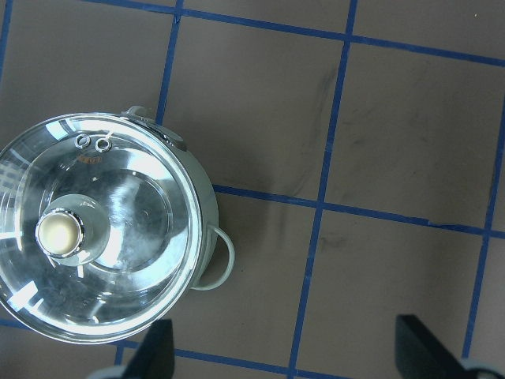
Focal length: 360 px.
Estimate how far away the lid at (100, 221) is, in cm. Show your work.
Real size ≈ 24.3 cm
Edge pixels: (100, 342), (101, 114)
Apparent size = sqrt((101 - 100)^2 + (342 - 114)^2) = 228 px
Distance = focal length * real size / apparent size = 360 * 24.3 / 228 = 38.4 cm
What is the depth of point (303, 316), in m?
0.52
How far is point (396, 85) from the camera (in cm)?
51.1
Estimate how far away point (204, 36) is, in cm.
51.3
